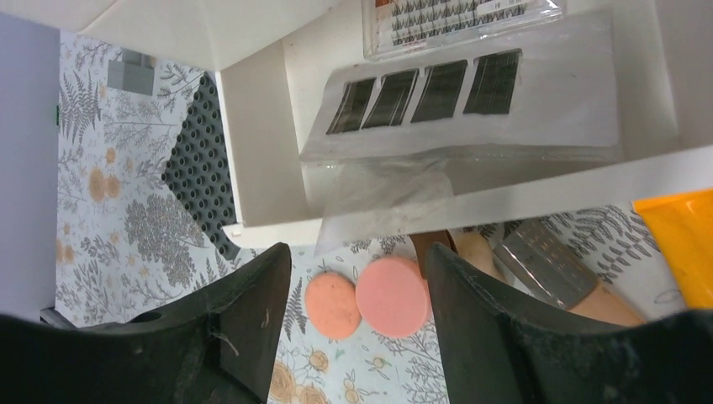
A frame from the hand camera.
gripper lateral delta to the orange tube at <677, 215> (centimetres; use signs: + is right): +15.3
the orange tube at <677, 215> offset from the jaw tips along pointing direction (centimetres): 2.5
